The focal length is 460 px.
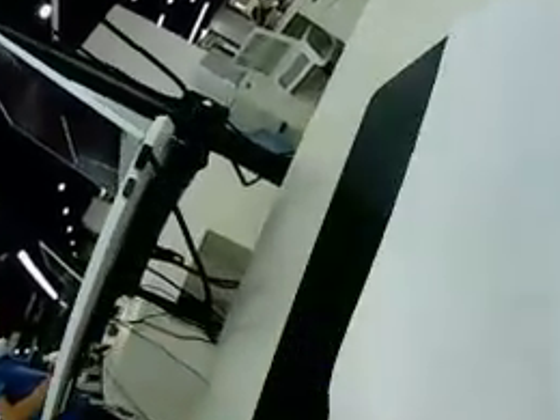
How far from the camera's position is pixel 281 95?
331.6 cm

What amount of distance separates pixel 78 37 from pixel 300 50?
9.342 ft

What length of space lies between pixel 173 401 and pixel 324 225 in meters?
1.503

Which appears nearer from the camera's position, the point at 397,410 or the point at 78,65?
the point at 397,410

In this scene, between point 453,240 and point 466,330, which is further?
point 453,240

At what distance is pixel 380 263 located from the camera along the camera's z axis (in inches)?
7.60

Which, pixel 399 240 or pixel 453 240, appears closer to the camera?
pixel 453 240

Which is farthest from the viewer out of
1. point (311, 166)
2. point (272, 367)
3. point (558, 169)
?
point (311, 166)

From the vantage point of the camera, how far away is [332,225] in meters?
0.277

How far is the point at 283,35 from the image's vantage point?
293.3 cm

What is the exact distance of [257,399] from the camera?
25.2cm

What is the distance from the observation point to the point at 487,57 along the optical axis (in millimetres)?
198

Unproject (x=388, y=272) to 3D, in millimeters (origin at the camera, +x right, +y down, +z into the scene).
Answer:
(45, 25, 183)

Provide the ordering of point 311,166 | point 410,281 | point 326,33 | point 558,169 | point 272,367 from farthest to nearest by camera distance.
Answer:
point 326,33
point 311,166
point 272,367
point 410,281
point 558,169

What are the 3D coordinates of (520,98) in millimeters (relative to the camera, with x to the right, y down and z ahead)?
(92, -46, 156)

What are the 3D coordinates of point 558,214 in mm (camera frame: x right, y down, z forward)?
(77, -1, 110)

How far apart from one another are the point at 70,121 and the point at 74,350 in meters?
0.224

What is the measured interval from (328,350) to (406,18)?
0.312m

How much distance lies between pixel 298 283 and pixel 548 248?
190 mm

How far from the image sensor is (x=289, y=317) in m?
0.266

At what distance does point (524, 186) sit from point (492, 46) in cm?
10.5

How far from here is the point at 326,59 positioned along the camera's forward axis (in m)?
2.917

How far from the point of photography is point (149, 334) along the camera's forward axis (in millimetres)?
1500
